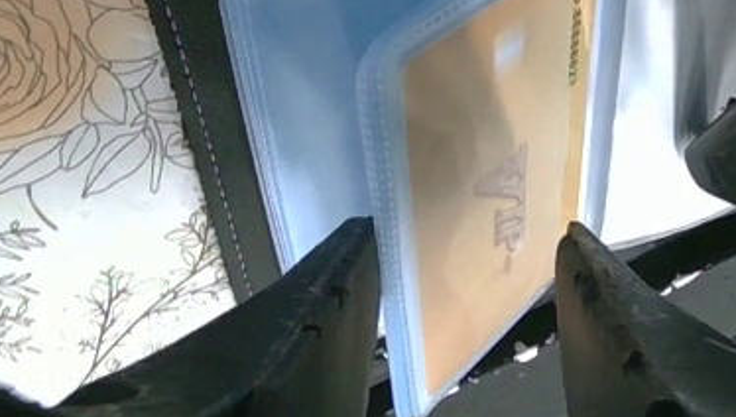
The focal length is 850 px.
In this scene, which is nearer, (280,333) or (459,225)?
(280,333)

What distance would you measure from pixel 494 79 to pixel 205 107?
0.176ft

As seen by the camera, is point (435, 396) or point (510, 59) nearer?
point (510, 59)

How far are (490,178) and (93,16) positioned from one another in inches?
3.20

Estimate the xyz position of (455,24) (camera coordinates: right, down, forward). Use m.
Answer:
(0.016, -0.033, 0.148)

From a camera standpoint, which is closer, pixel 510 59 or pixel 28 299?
pixel 510 59

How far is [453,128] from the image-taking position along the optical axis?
16.1cm

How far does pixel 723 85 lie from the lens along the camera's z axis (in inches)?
7.26

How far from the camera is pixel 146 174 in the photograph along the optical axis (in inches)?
6.65

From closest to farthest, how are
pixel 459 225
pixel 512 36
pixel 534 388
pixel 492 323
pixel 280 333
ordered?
pixel 280 333 < pixel 512 36 < pixel 459 225 < pixel 492 323 < pixel 534 388

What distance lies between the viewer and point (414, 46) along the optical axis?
0.147 metres

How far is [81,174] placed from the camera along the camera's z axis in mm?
165

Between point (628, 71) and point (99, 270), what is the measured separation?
0.386ft

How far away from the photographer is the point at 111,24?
14.7cm

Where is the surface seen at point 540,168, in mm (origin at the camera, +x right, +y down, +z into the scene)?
(38, -9, 180)

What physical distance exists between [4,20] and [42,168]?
3.1 centimetres

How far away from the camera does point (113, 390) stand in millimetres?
78

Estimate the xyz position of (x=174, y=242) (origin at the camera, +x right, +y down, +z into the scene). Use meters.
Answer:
(-0.039, 0.007, 0.183)

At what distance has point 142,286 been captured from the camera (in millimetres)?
189

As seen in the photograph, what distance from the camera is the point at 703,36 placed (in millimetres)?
173

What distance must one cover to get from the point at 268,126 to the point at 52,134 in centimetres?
3.8

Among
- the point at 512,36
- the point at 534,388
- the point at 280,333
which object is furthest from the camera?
the point at 534,388
